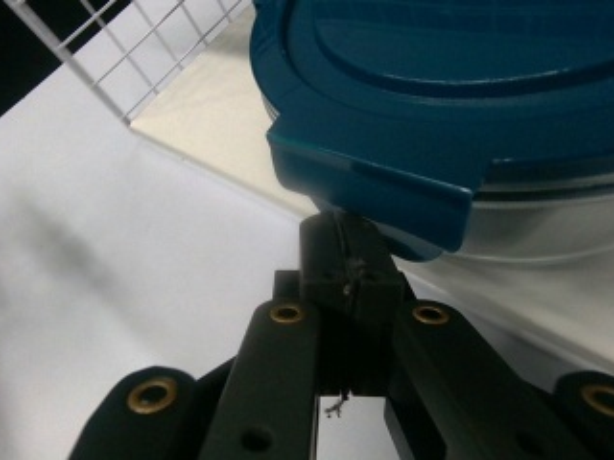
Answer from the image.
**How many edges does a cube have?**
Twelve edges

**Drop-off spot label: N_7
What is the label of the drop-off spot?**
N_7

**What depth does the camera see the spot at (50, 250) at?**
about 24 cm

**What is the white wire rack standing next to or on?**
The white wire rack is at the edge of a cream-coloured board.

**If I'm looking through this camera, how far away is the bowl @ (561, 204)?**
about 10 cm

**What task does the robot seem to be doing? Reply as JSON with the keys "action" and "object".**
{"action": "gripping or moving the tab at the edge", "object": "blue lid"}

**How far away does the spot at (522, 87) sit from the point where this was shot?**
about 9 cm

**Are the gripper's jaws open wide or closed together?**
The gripper's jaws are closed together, or nearly so.

